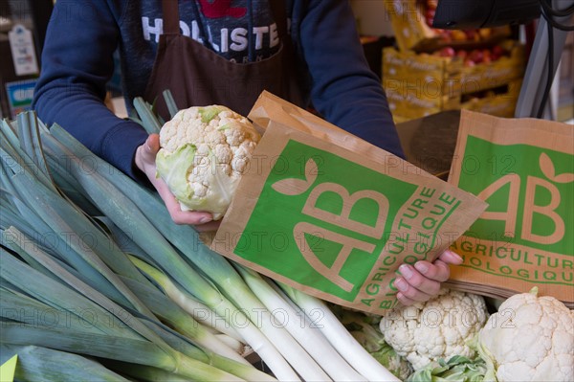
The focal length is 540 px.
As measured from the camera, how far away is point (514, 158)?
1.06 meters

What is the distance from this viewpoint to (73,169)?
0.97 metres

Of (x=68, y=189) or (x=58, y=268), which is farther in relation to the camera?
(x=68, y=189)

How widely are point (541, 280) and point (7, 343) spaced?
0.86m

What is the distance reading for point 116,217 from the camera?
920mm

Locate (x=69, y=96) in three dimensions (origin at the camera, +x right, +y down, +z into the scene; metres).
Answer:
(-0.48, -0.21, 1.19)

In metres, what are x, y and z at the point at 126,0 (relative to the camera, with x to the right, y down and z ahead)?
(-0.37, -0.44, 1.24)

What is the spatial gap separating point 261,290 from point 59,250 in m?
0.34

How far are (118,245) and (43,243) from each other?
0.13 meters

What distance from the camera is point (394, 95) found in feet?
12.6

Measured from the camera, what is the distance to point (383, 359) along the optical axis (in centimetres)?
95

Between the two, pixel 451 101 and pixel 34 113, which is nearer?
pixel 34 113

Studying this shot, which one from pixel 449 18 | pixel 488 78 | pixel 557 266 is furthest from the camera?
pixel 488 78

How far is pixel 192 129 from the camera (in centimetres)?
84

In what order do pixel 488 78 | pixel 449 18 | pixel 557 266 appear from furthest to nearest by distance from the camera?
pixel 488 78 → pixel 449 18 → pixel 557 266

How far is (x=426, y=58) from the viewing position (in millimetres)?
3482

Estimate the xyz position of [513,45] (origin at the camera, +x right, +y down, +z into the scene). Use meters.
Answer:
(1.55, -0.99, 3.68)

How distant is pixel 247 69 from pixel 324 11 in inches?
9.8

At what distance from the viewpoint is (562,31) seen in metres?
1.43

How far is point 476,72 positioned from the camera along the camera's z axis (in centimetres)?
352

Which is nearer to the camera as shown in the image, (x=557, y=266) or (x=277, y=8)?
(x=557, y=266)

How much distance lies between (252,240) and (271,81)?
2.21 feet

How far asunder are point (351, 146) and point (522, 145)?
47 centimetres
